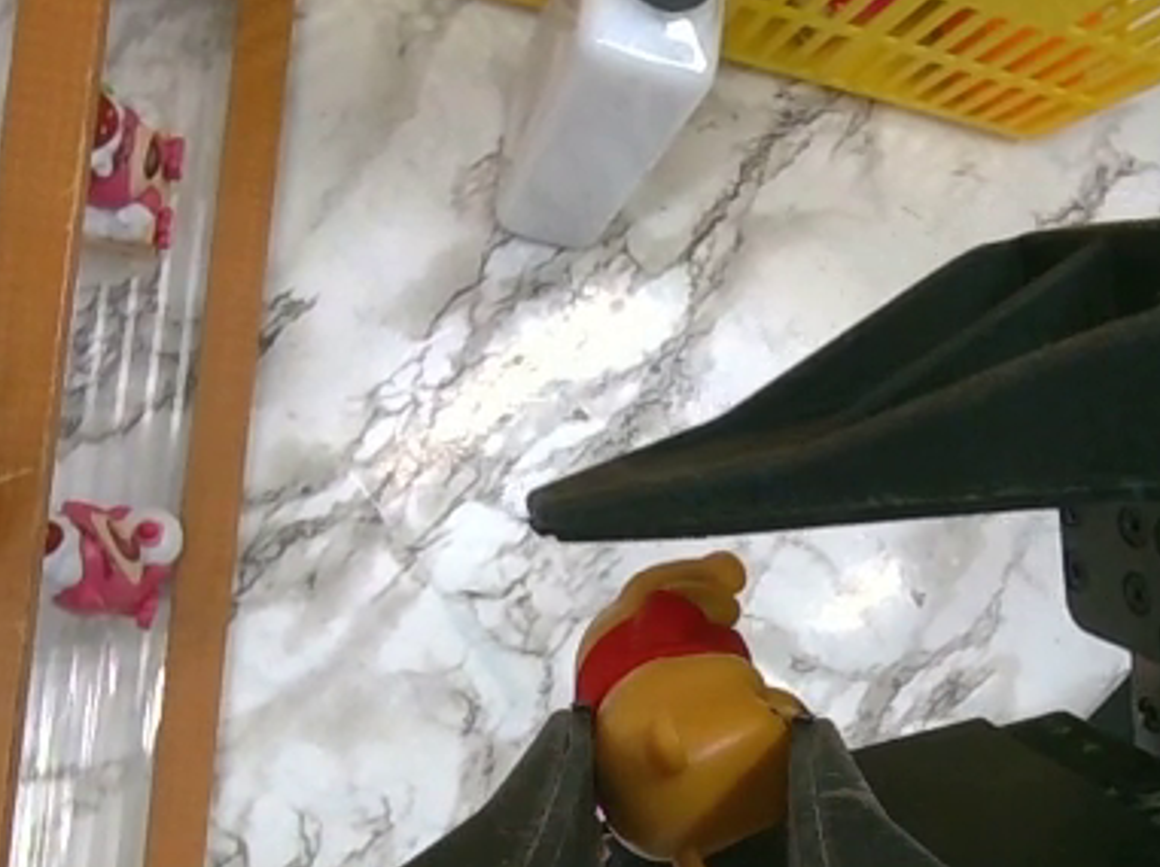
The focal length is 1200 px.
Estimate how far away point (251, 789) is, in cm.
46.2
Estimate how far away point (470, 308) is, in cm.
50.7
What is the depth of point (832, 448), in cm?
13.1
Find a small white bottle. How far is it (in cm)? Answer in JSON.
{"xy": [616, 56], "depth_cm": 36.9}
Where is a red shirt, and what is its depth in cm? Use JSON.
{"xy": [656, 637], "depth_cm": 15.3}
